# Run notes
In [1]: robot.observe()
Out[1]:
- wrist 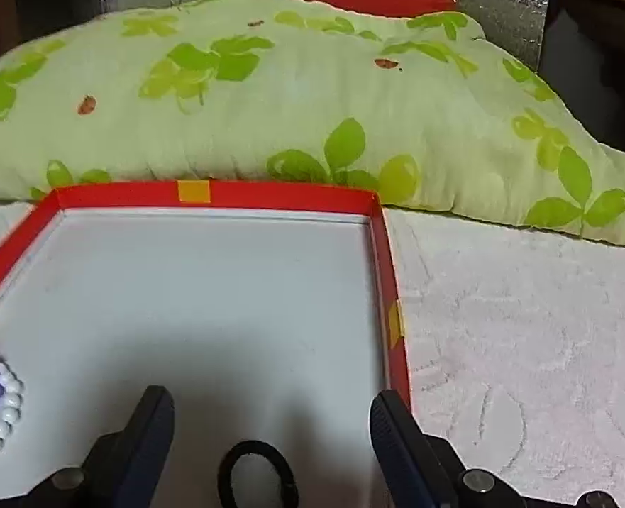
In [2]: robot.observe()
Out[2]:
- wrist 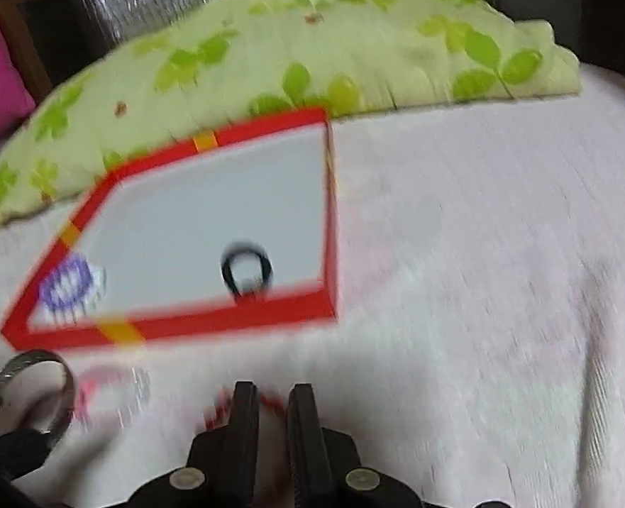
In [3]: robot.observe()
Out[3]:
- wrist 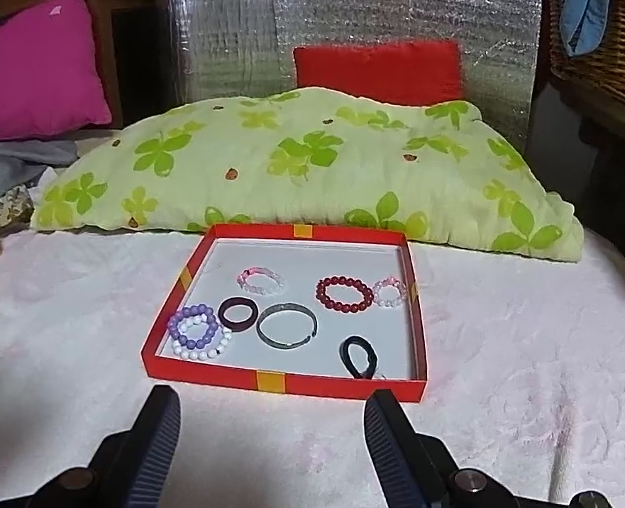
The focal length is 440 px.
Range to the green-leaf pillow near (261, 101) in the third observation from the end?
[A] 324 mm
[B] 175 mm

A

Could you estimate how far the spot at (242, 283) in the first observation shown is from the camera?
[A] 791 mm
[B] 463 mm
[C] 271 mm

C

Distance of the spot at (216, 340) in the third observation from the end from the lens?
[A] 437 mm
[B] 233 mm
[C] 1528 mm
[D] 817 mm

B

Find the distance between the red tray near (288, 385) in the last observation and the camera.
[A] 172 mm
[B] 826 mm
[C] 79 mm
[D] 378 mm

D

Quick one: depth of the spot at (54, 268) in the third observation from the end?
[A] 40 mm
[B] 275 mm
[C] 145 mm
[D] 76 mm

B

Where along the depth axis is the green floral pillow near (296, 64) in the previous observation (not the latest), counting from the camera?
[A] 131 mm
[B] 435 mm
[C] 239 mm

B

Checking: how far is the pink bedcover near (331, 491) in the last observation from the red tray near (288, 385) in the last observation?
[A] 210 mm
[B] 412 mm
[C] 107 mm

C

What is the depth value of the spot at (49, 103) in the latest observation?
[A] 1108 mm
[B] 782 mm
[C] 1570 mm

B

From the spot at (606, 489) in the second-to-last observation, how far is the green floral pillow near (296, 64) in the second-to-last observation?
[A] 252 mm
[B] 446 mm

B

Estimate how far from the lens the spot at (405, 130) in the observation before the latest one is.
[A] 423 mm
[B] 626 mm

A

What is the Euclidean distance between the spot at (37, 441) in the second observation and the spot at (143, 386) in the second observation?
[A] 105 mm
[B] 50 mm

A

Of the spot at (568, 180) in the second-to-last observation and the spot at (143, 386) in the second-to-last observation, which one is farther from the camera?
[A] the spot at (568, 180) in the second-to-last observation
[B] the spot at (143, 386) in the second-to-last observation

A

